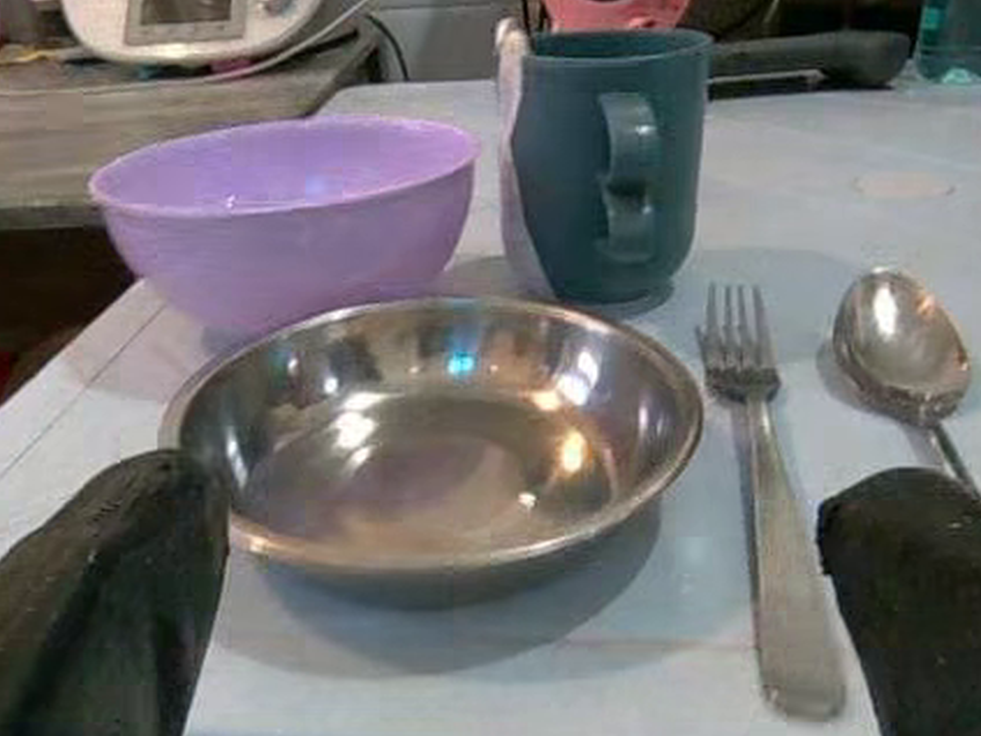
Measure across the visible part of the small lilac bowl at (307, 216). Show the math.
Real span: about 12.4 cm
Edges: (125, 258), (470, 180)
Span in the image = sqrt((470 - 125)^2 + (258 - 180)^2) = 354 px
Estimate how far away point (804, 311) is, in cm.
35.6
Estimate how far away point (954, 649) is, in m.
0.078
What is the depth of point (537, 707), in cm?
19.3
